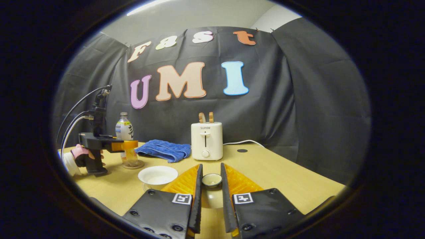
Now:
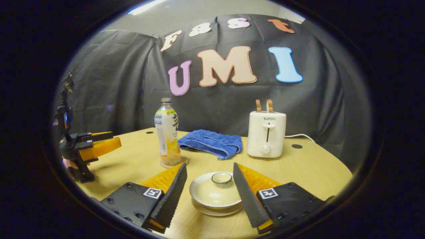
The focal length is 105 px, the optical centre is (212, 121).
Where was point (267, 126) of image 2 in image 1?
[203, 134]
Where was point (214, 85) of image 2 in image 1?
[169, 99]
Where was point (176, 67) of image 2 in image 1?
[137, 81]
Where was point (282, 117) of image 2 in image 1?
[216, 126]
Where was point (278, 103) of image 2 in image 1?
[224, 114]
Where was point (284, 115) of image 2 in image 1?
[219, 124]
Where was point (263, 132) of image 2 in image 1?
[201, 139]
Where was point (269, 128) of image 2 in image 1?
[205, 136]
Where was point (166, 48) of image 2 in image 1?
[132, 60]
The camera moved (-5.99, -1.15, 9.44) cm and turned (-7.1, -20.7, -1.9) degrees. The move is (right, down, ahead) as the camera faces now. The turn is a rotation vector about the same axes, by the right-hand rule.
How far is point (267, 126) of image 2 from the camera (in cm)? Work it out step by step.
Match in image 1: (203, 134)
Lens distortion: too large to triangulate
Depth ≈ 30.1 cm
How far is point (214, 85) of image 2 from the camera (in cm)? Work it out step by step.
Match in image 1: (169, 99)
Lens distortion: too large to triangulate
Depth ≈ 68.1 cm
